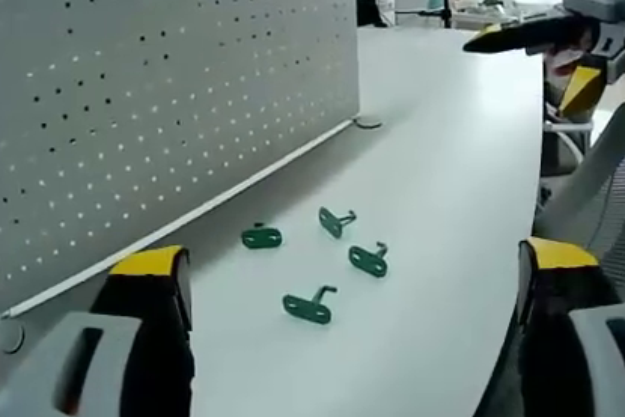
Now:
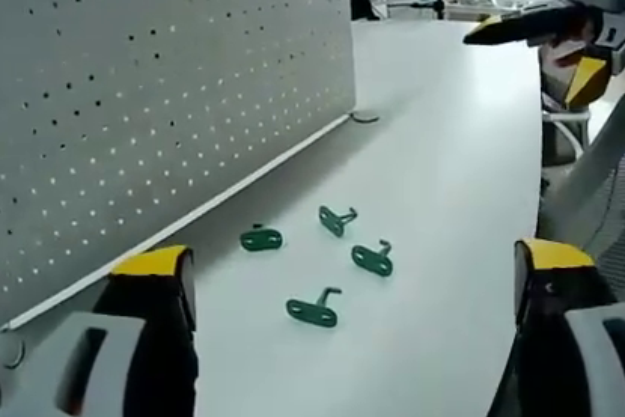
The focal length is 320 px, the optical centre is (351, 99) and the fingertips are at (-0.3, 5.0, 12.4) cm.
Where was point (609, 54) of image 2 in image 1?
[604, 64]
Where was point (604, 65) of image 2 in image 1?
[599, 74]
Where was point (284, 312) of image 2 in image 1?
[280, 307]
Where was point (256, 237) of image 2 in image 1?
[257, 235]
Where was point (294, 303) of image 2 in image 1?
[290, 299]
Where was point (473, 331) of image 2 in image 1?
[465, 333]
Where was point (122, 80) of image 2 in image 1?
[132, 79]
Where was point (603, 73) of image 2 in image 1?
[597, 81]
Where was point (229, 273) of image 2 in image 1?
[230, 268]
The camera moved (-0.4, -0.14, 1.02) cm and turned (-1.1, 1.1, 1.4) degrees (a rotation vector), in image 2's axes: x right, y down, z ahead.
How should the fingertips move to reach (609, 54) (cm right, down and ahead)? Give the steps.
Match in image 1: (604, 64)
Lens distortion: too large to triangulate
Depth: about 19.3 cm
Right of the camera: about 20.7 cm
Down from the camera: about -3.6 cm
Offset = (right, down, depth) - fingertips = (20.7, -3.6, 19.3) - (-0.3, 5.0, 12.4) = (21.0, -8.6, 6.9) cm
Would the fingertips close on that exact spot? no
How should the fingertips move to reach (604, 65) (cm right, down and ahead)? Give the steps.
Match in image 1: (599, 74)
Lens distortion: too large to triangulate
Depth: about 18.9 cm
Right of the camera: about 19.6 cm
Down from the camera: about -2.6 cm
Offset = (right, down, depth) - fingertips = (19.6, -2.6, 18.9) - (-0.3, 5.0, 12.4) = (19.9, -7.6, 6.5) cm
Would the fingertips close on that exact spot? no
